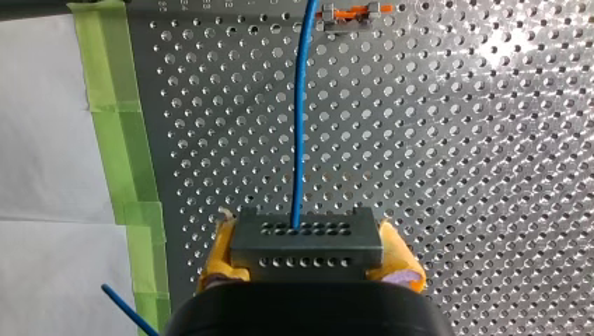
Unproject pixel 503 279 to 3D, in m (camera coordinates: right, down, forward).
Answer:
(0.212, 0.103, 0.439)

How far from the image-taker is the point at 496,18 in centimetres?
36.4

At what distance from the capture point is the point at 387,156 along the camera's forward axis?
40.6 cm

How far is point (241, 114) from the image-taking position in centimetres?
40.2

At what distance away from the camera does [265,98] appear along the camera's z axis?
1.300ft

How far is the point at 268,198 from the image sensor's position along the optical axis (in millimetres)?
430

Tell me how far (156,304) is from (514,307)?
1.275 feet

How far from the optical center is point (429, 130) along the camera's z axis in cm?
39.7

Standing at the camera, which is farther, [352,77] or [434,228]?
[434,228]

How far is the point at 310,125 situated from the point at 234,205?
11.3cm

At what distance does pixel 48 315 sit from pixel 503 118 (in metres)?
0.542

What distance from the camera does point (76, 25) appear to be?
387 millimetres

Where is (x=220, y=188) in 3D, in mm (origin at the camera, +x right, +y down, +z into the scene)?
(-79, 9, 426)

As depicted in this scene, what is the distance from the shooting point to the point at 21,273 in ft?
1.578

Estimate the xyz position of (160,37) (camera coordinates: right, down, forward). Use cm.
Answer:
(-12.6, -13.0, 38.5)

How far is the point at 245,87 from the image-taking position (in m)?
0.393

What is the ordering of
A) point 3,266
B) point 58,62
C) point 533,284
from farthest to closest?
point 3,266 > point 533,284 > point 58,62

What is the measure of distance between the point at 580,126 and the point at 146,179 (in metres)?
0.418

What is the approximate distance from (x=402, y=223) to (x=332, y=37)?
0.635ft

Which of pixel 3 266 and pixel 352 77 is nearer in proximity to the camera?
pixel 352 77

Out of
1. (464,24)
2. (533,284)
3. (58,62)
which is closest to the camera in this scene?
(464,24)

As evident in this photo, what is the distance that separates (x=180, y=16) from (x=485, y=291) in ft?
1.335
